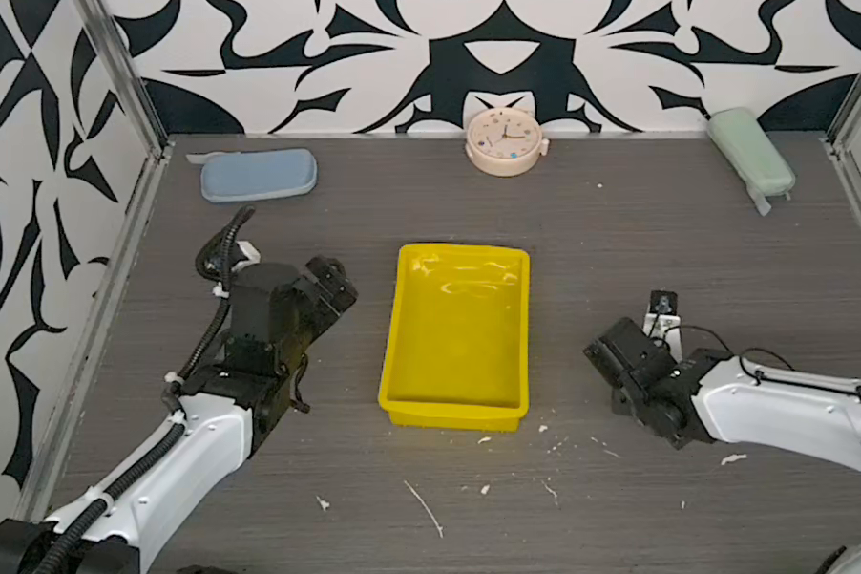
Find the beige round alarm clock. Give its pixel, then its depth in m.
(503, 142), 1.199 m
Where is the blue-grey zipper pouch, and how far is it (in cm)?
(224, 176), 115.2 cm
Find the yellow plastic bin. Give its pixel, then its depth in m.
(454, 346), 0.978 m
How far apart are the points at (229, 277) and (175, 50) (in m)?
0.622
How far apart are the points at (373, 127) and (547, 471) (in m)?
0.666
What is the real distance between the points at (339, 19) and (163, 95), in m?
0.342
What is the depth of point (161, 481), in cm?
50.4
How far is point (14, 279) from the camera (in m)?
0.913
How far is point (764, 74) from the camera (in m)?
1.189
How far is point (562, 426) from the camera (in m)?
0.912
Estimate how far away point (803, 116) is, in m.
1.245
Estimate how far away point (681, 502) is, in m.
0.852
